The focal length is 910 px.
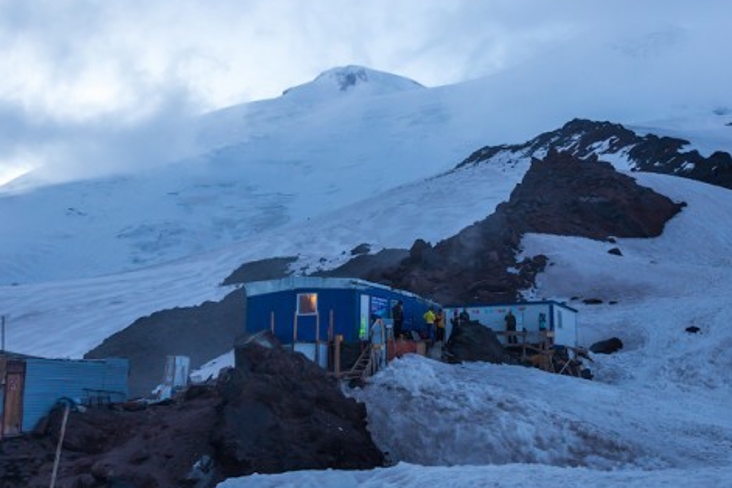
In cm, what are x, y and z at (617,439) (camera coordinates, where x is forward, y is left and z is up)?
(1756, -484, -375)

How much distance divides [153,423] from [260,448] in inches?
167

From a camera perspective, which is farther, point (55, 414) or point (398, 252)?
point (398, 252)

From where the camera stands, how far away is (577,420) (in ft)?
61.1

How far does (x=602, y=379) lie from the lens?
2853cm

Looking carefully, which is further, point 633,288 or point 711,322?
point 633,288

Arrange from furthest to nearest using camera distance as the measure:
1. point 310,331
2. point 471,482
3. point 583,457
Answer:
1. point 310,331
2. point 583,457
3. point 471,482

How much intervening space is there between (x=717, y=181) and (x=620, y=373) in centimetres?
4661

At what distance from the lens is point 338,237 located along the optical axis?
223 ft

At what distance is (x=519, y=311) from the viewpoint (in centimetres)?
3069

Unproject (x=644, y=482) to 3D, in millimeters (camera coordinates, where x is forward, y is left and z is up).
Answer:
(12156, -3701, -3167)

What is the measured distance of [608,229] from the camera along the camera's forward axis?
53.1 metres

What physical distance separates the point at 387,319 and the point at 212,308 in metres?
23.9

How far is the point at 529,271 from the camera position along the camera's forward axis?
1751 inches

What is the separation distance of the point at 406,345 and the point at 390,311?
2.96m

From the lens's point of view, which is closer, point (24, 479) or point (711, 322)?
point (24, 479)

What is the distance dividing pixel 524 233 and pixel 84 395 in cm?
3164

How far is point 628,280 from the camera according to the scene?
140ft

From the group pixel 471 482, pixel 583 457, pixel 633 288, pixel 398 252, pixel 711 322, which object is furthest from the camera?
pixel 398 252

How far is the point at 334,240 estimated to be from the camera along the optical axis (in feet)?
221

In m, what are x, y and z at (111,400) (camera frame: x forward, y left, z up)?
(23.21, 6.31, -3.87)

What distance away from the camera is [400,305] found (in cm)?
2626

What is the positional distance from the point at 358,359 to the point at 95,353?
2611 centimetres
